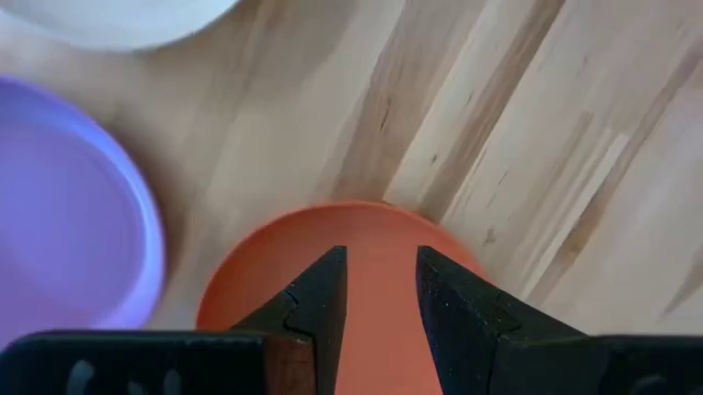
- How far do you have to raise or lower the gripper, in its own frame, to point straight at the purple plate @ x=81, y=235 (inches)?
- down: 1.8 inches
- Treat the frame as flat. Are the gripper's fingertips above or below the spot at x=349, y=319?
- above
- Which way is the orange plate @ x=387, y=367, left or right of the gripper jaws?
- right
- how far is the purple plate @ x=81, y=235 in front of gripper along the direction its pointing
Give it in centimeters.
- approx. 11.5 centimeters
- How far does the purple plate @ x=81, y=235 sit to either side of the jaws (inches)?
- left: 7.5 inches
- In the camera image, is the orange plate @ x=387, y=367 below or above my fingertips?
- below
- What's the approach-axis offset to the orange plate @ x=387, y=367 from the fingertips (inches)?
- approx. 4.4 inches
